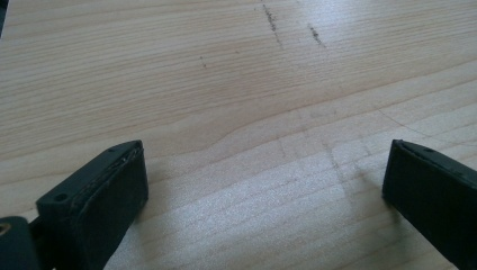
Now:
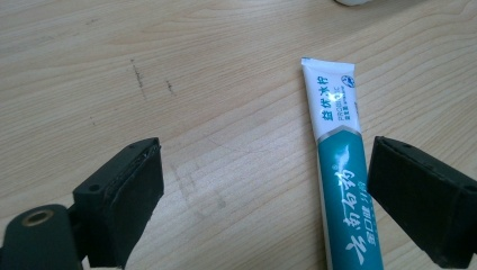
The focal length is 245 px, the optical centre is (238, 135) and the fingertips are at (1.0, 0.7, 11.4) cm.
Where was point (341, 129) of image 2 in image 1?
out of view
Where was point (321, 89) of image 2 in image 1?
out of view
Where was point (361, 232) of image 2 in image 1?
out of view
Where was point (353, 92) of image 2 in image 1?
out of view
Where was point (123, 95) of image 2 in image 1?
[248, 36]
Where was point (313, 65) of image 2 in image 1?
out of view
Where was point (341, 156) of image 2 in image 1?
out of view
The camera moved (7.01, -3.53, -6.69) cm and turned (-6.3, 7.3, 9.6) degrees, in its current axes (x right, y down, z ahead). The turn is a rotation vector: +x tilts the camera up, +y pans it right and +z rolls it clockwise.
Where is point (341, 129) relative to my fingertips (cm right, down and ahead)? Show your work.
Same point in image 1: out of view, so can't triangulate
Depth by eye ≈ 17.2 cm
Right of the camera = (x - centre x) × depth / focal length = (341 - 238) × 17.2 / 245 = 7.2 cm
Down from the camera = (y - centre y) × depth / focal length = (129 - 135) × 17.2 / 245 = -0.4 cm
From the fingertips = (right, down, depth) - fingertips = (7.2, -0.4, 17.2) - (1.0, 0.7, 11.4) = (6.2, -1.1, 5.8) cm
Would closing now pinch that exact spot? no
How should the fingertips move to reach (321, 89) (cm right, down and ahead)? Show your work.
Same point in image 1: out of view, so can't triangulate
Depth by eye ≈ 18.6 cm
Right of the camera = (x - centre x) × depth / focal length = (321 - 238) × 18.6 / 245 = 6.3 cm
Down from the camera = (y - centre y) × depth / focal length = (89 - 135) × 18.6 / 245 = -3.5 cm
From the fingertips = (right, down, depth) - fingertips = (6.3, -3.5, 18.6) - (1.0, 0.7, 11.4) = (5.3, -4.2, 7.2) cm
Would closing now pinch that exact spot? no
